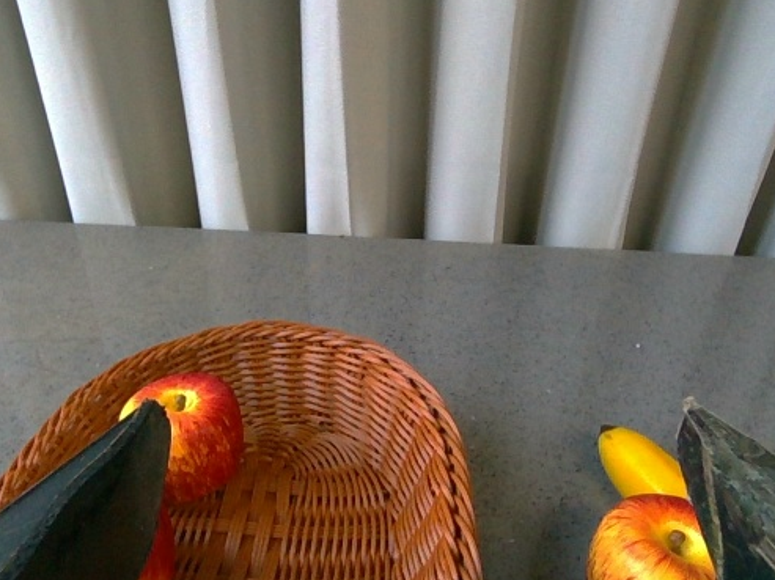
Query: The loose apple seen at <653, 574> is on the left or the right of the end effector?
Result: right
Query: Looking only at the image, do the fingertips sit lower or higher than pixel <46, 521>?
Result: higher
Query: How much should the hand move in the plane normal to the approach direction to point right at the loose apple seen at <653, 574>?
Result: right: 4.9in, down: 7.2in
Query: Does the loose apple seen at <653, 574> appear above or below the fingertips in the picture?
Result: below
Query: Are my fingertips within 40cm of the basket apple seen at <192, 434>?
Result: yes
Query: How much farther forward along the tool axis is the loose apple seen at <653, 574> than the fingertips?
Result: 4.1in
